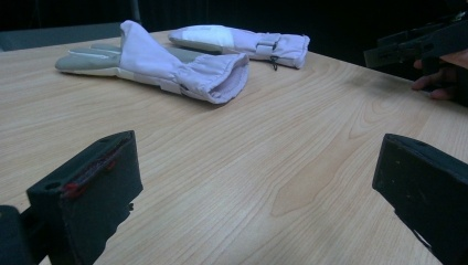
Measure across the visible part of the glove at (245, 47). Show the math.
Physical size ≈ 23.5 cm
Edge pixels: (169, 38), (304, 54)
Apparent size = √((304 − 169)² + (54 − 38)²) = 136 px
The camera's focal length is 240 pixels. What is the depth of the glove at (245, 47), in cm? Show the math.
Depth = focal length × physical size / apparent size = 240 × 23.5 / 136 = 41.5 cm
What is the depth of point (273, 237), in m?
0.142
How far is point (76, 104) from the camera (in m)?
0.256
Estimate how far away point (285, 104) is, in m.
0.287
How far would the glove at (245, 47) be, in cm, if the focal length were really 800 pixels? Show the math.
Depth = focal length × physical size / apparent size = 800 × 23.5 / 136 = 138.2 cm
